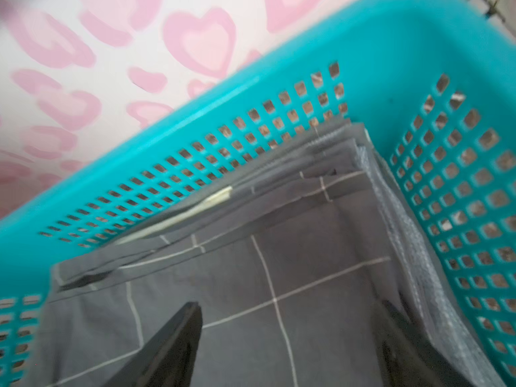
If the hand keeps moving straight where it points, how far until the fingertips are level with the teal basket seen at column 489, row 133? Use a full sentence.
The along-axis distance from the fingertips to the teal basket seen at column 489, row 133 works out to 3.0 cm.
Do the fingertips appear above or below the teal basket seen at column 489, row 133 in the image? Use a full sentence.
In the image, the fingertips are below the teal basket seen at column 489, row 133.
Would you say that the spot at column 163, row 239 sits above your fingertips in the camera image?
Yes.
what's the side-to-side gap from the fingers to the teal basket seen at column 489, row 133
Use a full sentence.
Laterally, the teal basket seen at column 489, row 133 lies away from the gripper tips by 8.4 cm right.
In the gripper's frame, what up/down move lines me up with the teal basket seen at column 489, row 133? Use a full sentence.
The up/down offset of the teal basket seen at column 489, row 133 from the tool axis, in the gripper's frame, is 6.5 cm up.
